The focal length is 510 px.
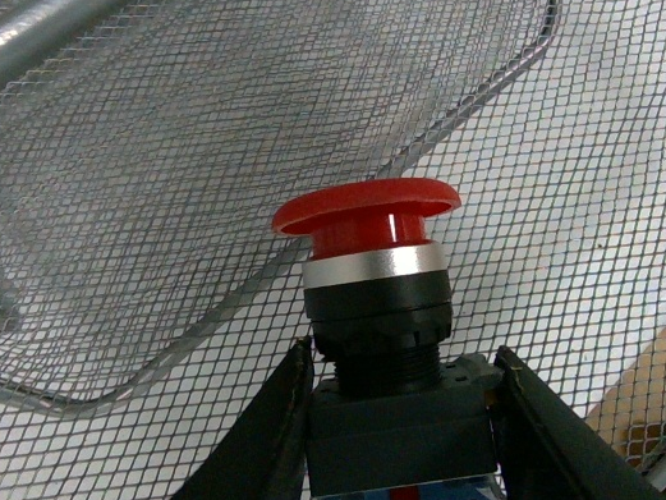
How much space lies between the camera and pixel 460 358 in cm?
10.3

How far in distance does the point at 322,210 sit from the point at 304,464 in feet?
0.153

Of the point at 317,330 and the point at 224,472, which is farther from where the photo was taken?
the point at 317,330

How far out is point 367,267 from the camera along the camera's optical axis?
0.293 feet

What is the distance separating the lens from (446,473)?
0.083 metres

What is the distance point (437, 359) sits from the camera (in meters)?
0.094

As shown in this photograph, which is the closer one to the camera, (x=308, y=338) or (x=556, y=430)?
(x=556, y=430)

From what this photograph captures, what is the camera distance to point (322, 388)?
9.8 cm

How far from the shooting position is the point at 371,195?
0.089 meters

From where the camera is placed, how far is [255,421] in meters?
0.076

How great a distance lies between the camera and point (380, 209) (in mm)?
90

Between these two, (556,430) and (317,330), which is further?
(317,330)

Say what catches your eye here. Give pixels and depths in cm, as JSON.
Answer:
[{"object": "button", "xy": [368, 211], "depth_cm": 9.0}]

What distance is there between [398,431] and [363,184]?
4.2 centimetres

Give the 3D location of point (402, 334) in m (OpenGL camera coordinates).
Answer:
(0.012, -0.014, -0.088)

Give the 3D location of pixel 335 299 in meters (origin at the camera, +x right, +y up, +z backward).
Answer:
(0.000, -0.009, -0.091)

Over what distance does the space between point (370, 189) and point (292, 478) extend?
0.161 ft

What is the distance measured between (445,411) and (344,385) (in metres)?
0.018
